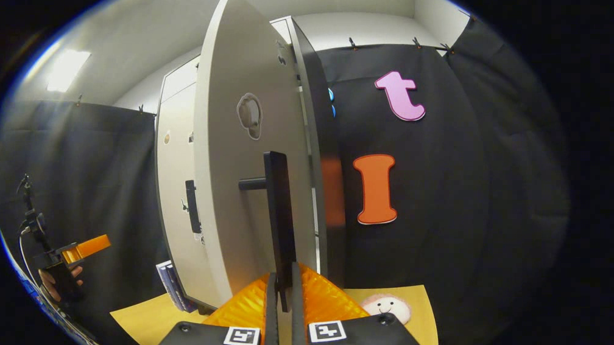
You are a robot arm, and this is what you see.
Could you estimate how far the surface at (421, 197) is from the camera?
20.1 in
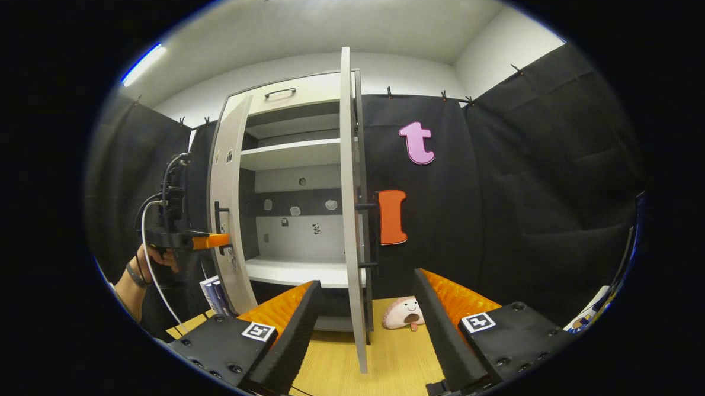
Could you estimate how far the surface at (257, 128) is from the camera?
18.3 in
